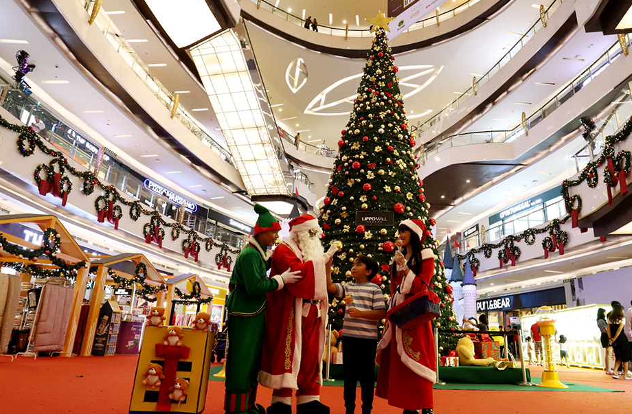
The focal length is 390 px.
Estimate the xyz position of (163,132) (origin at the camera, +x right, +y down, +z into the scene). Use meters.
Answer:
(-5.42, -2.67, 14.61)

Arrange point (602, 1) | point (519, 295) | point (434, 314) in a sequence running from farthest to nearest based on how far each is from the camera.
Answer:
point (519, 295) → point (602, 1) → point (434, 314)

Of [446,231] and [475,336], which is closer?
[475,336]

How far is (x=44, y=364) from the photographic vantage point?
20.0ft

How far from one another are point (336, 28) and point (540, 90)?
1061 centimetres

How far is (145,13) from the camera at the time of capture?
1400 centimetres

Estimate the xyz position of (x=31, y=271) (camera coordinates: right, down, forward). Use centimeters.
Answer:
(-538, 124, 781)

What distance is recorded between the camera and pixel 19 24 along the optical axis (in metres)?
9.95

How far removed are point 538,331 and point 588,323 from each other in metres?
6.30

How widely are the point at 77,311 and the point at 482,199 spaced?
57.1 feet

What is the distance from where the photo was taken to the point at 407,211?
5.89m

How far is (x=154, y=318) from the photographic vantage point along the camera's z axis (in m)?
2.54

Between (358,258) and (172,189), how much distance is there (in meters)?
17.6

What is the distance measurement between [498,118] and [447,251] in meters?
7.85

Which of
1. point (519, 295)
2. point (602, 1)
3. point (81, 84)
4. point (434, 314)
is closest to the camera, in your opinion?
point (434, 314)

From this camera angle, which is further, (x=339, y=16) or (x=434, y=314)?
(x=339, y=16)

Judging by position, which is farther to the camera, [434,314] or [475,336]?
[475,336]

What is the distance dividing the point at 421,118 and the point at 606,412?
21.7m

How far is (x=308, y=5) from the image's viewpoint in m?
22.5

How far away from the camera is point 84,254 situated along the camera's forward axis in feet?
27.9

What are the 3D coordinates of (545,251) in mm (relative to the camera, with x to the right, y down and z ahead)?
(7967, 1555, 13153)

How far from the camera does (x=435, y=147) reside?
1690cm

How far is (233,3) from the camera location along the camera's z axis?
45.5ft
